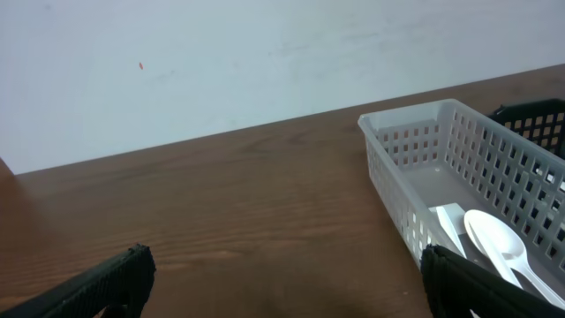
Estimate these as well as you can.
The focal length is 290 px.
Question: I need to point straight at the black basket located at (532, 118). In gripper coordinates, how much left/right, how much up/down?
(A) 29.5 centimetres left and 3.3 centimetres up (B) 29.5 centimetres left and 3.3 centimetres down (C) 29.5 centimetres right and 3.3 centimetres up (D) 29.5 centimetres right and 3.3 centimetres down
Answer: D

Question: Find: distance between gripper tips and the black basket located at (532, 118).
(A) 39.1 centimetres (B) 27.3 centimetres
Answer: A

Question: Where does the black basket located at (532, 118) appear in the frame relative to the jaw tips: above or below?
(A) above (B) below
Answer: A

